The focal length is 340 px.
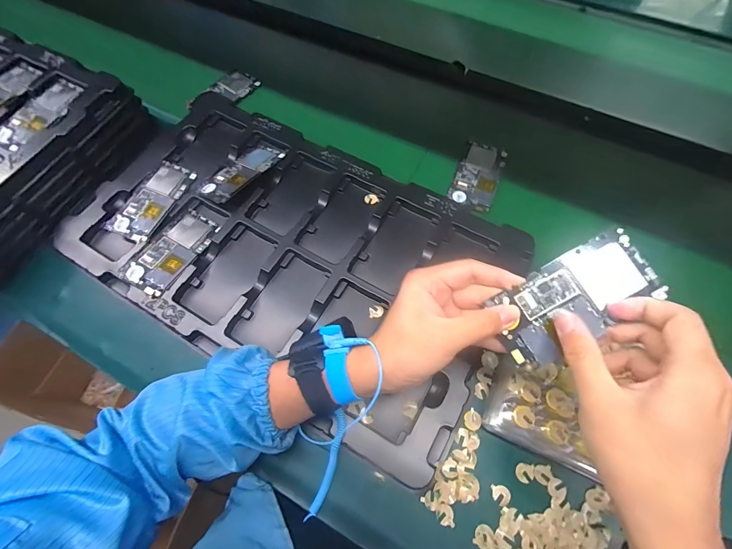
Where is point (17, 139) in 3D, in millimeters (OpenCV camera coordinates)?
(-456, -177, 443)

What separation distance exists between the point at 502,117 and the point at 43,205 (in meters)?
0.859

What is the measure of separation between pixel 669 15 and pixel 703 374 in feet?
3.031

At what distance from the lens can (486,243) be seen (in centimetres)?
44.2

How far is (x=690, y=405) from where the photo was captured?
0.635 feet

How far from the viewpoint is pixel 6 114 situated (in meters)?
0.454

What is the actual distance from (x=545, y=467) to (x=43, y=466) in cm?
43.7

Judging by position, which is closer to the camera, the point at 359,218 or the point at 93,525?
the point at 93,525

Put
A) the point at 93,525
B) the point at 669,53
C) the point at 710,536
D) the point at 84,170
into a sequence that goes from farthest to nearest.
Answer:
the point at 669,53
the point at 84,170
the point at 93,525
the point at 710,536

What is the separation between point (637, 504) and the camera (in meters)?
0.201

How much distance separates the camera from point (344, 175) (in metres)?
0.490

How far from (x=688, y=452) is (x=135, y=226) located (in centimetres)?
57.7

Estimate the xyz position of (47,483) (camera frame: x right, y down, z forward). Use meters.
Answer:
(-0.225, 0.147, 0.238)

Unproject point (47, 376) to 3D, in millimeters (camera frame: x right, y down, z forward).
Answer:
(-827, 265, 877)

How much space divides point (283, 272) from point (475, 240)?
255mm

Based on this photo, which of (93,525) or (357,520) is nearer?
(93,525)

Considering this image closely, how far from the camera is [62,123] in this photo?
1.479ft

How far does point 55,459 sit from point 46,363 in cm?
85.0

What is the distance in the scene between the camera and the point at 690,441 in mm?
192

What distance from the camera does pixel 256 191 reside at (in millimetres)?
474

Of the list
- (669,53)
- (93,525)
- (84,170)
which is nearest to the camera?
(93,525)

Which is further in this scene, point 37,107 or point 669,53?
point 669,53

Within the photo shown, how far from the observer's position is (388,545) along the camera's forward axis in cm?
32.6
